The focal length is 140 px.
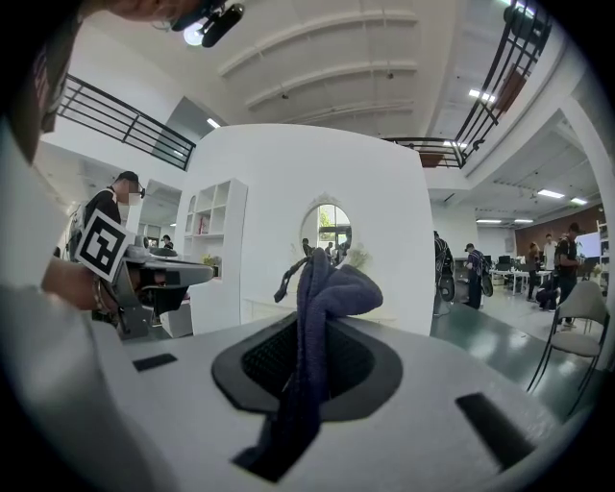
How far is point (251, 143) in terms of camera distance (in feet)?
5.989

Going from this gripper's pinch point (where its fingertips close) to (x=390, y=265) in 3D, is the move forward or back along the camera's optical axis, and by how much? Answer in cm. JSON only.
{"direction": "forward", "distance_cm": 93.5}

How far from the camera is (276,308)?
845 millimetres

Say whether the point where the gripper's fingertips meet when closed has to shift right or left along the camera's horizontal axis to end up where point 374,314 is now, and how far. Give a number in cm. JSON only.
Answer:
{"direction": "right", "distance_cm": 35.7}

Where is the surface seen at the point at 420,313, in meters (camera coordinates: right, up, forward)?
(0.875, -0.579, 0.909)

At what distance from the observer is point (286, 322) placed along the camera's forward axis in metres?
0.084

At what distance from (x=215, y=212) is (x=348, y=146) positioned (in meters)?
1.653

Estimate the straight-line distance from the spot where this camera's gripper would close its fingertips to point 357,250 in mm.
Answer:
1018

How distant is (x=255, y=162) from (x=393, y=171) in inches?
64.58

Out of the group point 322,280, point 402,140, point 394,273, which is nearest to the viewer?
point 322,280

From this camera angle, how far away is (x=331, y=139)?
137.7cm

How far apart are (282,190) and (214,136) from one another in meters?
2.605

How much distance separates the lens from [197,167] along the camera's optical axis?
235.7 cm

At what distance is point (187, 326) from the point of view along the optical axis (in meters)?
0.971

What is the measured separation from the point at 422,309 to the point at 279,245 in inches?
54.28

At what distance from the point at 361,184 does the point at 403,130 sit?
587.6 centimetres

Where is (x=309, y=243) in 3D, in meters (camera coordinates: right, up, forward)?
(-0.001, -0.026, 1.311)

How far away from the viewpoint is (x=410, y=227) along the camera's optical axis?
3.364 ft

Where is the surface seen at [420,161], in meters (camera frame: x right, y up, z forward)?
(1.035, 0.740, 1.060)

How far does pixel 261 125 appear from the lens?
6.014ft

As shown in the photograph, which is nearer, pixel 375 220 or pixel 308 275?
pixel 308 275

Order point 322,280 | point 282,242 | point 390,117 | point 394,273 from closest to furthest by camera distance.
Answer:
point 322,280 → point 394,273 → point 282,242 → point 390,117

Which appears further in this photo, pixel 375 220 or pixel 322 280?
pixel 375 220

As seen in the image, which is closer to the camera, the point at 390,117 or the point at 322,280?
the point at 322,280

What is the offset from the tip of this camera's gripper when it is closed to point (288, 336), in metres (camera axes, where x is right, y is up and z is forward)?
(-0.006, -0.007, -0.026)

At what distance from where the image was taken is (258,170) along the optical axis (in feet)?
5.457

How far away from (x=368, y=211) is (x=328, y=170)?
1.875 ft
